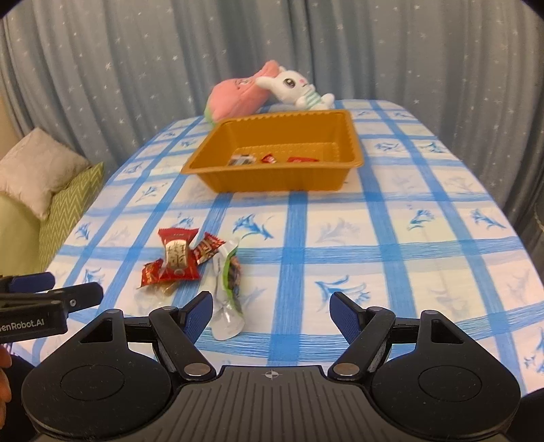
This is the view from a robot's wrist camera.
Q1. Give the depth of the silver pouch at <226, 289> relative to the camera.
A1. 9.6 in

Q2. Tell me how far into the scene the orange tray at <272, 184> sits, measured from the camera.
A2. 15.0 in

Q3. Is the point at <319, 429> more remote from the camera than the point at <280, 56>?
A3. No

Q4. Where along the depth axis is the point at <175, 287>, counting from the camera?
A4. 11.1 in

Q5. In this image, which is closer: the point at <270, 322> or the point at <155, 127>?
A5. The point at <270, 322>

